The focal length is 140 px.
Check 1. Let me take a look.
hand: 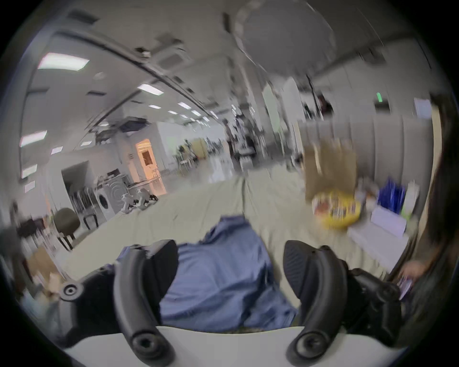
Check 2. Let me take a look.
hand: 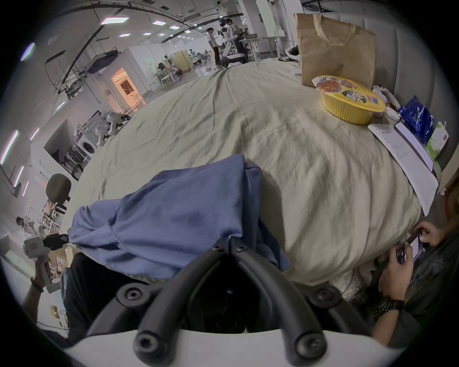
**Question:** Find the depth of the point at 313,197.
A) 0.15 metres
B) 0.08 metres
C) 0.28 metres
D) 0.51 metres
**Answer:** A

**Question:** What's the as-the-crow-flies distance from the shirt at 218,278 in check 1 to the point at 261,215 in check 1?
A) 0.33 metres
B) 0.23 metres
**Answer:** A

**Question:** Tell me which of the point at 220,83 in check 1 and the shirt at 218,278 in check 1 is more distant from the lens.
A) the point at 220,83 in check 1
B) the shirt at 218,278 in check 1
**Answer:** A

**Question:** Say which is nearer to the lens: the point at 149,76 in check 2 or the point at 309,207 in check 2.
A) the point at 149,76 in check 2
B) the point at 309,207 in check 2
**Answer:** B

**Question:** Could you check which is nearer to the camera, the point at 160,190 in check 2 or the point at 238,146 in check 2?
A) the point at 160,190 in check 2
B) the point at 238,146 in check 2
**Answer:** A

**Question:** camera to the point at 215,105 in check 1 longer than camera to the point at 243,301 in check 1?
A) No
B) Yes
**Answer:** B

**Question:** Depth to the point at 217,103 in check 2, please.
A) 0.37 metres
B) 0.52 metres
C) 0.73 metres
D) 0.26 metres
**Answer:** A

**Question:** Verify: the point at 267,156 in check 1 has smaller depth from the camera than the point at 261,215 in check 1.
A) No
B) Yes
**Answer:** A

